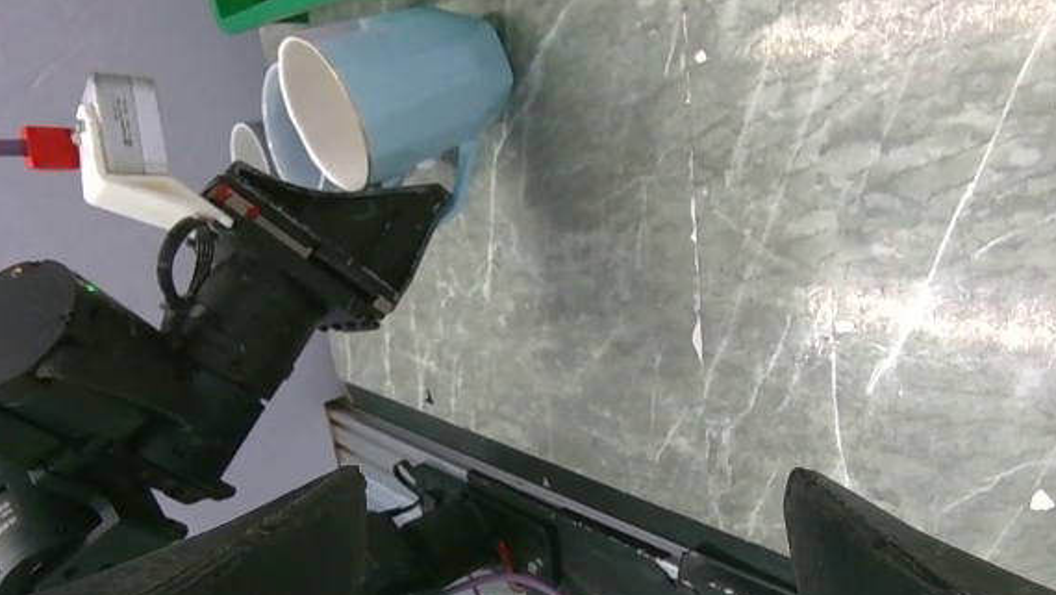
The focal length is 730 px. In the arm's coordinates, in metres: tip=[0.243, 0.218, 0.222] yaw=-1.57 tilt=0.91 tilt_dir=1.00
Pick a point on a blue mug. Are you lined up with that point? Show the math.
Blue mug: at (391, 93)
Spot straight below the gripper: (995, 288)
Offset right in the picture ≈ -0.272 m
Offset up in the picture ≈ 0.064 m
Picture right, in the arm's axes = (cos(yaw), sin(yaw)) = (cos(-1.57), sin(-1.57)) = (0.001, -1.000)
Picture up, in the arm's axes = (-sin(yaw), cos(yaw)) = (1.000, 0.001)
Move = offset right × picture right + offset up × picture up = -0.272 × (0.001, -1.000) + 0.064 × (1.000, 0.001) = (0.064, 0.272) m
Target = tip + move = (0.243, 0.218) + (0.064, 0.272) = (0.307, 0.490) m
Length of the move = √(0.064² + 0.272²) = 0.279 m
Lined up (within 0.02 m)? 0.279 ≥ 0.02, so no
